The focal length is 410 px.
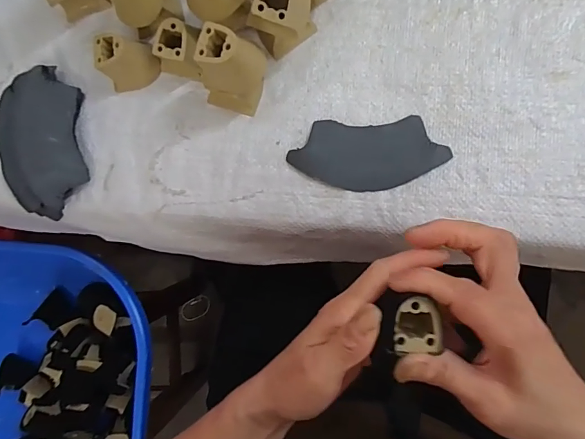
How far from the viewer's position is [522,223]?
0.317 m

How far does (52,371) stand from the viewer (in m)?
0.542

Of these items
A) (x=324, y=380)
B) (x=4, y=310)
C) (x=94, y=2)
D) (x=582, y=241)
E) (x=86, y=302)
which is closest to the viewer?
(x=324, y=380)

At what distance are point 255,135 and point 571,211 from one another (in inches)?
10.09

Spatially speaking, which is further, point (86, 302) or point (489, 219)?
point (86, 302)

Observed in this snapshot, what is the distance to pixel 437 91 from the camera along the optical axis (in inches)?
13.08

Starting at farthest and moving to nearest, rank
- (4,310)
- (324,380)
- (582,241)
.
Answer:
(4,310), (582,241), (324,380)

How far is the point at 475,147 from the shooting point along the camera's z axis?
1.066 feet

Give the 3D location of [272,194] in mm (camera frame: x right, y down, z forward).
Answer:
(-17, -21, 343)

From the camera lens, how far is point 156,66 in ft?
1.184

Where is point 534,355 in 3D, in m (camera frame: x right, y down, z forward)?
(0.124, 0.070, 0.210)

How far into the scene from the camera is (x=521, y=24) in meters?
0.328

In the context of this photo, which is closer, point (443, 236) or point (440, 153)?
point (443, 236)

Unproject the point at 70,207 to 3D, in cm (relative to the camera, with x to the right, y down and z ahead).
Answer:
(-19.9, -1.1, 36.7)

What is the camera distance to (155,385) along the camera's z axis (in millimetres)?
859

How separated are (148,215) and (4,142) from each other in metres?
0.148

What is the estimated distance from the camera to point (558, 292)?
97.8 cm

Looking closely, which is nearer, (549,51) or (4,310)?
(549,51)

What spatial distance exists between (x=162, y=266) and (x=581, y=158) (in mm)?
935

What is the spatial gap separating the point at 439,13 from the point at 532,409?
29.6 centimetres

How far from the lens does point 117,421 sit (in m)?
0.577

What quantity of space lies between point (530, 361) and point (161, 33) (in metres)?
0.343

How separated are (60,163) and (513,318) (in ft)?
1.186
